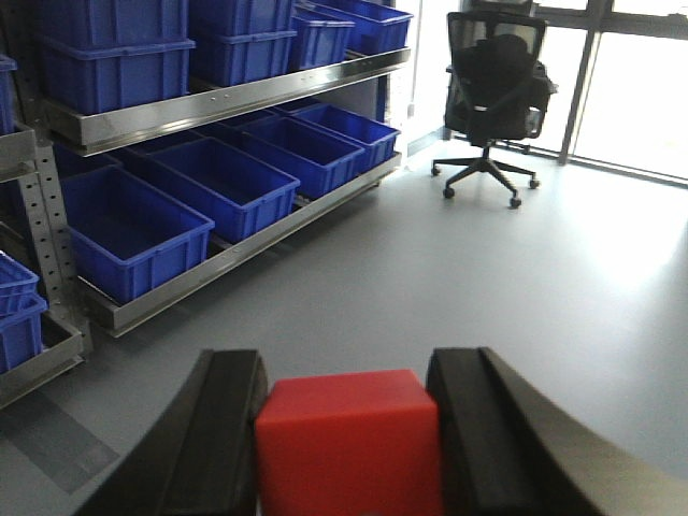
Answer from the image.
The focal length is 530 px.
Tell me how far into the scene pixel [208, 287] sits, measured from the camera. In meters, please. The depth is 2.011 meters.
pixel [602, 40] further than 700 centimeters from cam no
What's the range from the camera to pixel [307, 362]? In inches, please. I'd say 65.2 inches.
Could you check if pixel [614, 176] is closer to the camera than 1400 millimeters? no
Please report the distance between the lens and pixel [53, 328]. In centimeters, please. It's 139.8 centimeters away.
